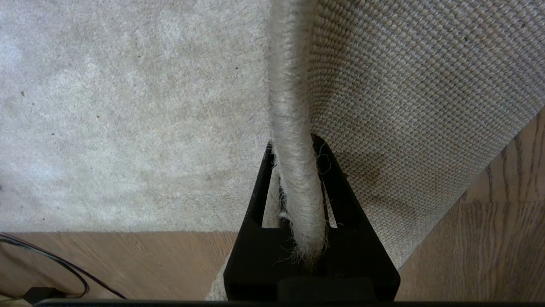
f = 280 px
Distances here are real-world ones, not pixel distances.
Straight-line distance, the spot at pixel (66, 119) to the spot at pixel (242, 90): 23 centimetres.
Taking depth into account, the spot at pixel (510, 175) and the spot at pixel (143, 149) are 41 centimetres apart.
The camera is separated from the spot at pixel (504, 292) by 41 centimetres.
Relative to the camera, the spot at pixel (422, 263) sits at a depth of 40 centimetres.
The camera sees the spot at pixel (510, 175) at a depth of 30 centimetres.
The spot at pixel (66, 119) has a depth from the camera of 33 centimetres.
